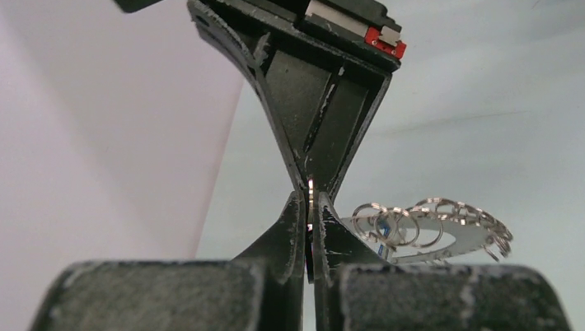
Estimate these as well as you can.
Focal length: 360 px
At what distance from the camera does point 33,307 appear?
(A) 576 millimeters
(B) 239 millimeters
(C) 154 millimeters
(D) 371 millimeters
A
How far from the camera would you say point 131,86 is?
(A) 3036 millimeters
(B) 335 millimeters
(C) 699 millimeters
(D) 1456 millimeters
C
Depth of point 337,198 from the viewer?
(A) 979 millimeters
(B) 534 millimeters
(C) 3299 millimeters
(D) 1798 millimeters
B
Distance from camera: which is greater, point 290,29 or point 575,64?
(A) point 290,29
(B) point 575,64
B
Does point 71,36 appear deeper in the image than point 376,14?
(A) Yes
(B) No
A
